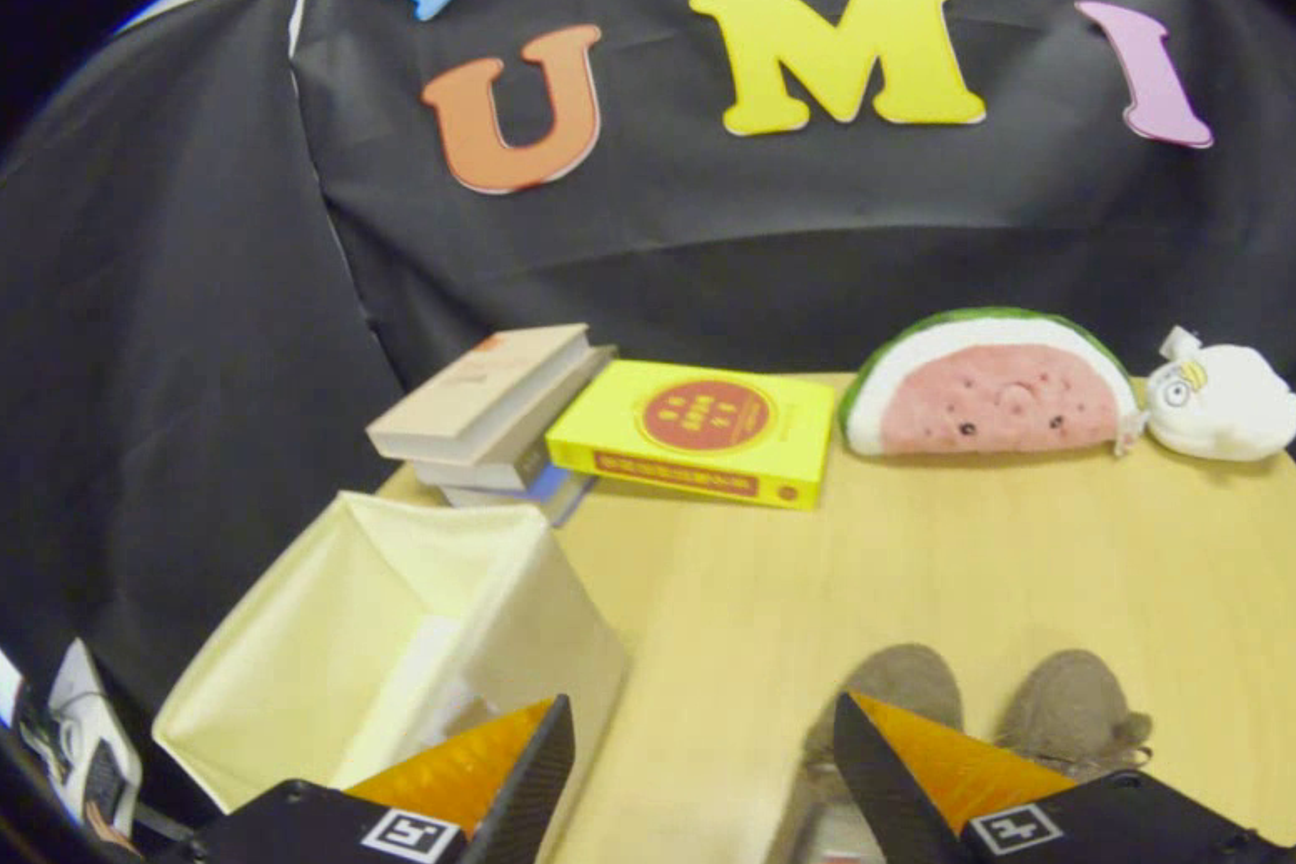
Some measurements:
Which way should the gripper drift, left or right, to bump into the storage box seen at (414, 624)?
Left.
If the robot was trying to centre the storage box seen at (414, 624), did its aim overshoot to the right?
Yes.
